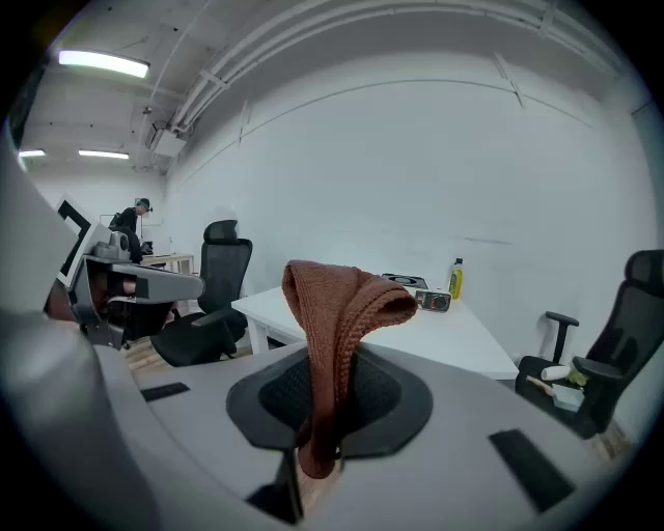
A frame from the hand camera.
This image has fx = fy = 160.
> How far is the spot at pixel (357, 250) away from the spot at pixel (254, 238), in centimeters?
The distance is about 95 centimeters.
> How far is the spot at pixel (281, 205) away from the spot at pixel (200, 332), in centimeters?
The distance is about 100 centimeters.
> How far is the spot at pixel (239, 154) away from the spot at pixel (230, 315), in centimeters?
The distance is about 168 centimeters.
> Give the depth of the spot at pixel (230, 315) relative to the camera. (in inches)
It's roughly 28 inches from the lens.
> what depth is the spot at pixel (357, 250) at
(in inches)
37 inches.
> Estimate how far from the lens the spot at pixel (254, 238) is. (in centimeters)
About 132 centimeters.
